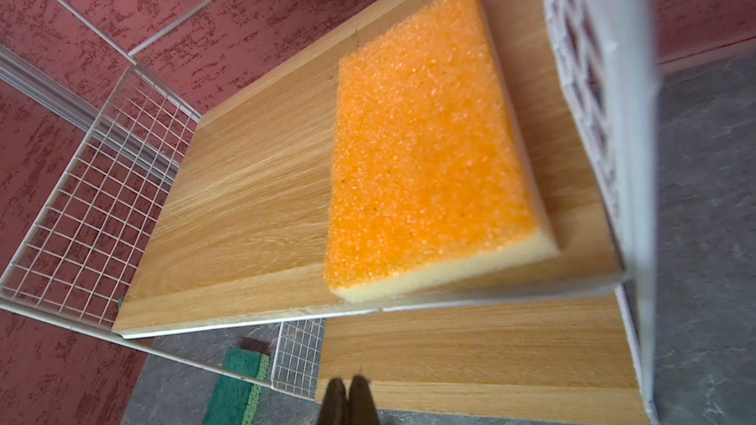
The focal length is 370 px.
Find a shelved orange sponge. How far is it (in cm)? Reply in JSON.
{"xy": [437, 214], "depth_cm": 11.5}
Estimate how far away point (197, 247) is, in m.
0.238
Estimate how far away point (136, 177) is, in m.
0.748
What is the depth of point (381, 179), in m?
0.135
